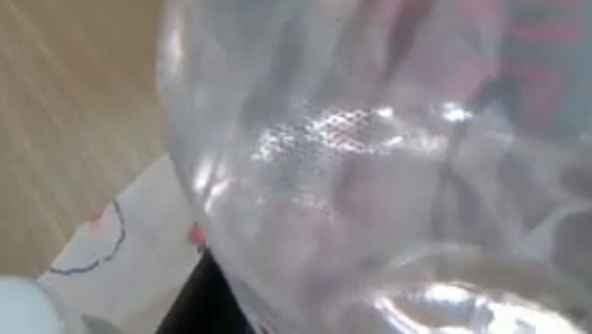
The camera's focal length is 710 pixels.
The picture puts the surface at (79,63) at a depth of 52.5 centimetres.
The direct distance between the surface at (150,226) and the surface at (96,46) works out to 21.3 centimetres.
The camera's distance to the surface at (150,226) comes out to 36.9 centimetres.
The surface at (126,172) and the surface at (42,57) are 13.0 centimetres apart.
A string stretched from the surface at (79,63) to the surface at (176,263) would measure 21.3 centimetres.
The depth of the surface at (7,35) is 55.1 centimetres.
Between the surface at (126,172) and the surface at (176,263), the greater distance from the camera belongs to the surface at (126,172).
